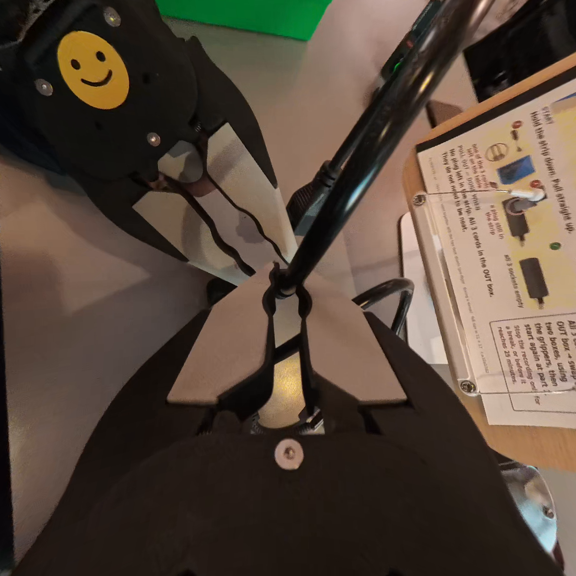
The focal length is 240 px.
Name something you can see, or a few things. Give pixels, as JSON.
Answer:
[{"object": "black power cord", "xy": [367, 149]}]

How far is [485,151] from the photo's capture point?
0.760 ft

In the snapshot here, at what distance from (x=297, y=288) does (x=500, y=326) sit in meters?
0.229

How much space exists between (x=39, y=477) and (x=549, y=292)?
434mm

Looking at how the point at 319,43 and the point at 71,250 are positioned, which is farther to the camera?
the point at 319,43

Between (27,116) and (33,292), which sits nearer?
(27,116)

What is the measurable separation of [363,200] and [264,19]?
0.268 metres

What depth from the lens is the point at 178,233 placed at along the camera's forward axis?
141 mm

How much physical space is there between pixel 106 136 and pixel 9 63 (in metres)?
0.035

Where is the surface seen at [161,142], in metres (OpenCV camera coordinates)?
(-0.062, -0.072, 0.119)

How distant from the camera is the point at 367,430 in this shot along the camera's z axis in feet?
0.198

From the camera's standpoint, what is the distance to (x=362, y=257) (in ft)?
1.079

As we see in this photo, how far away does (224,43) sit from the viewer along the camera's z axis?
1.018 feet

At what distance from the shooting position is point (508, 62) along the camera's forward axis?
5.283 feet

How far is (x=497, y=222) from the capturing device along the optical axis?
22.7 cm

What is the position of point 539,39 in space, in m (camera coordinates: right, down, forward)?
(1.456, -1.439, 1.399)

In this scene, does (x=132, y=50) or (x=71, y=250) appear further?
(x=71, y=250)

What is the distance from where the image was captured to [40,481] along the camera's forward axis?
0.180 meters
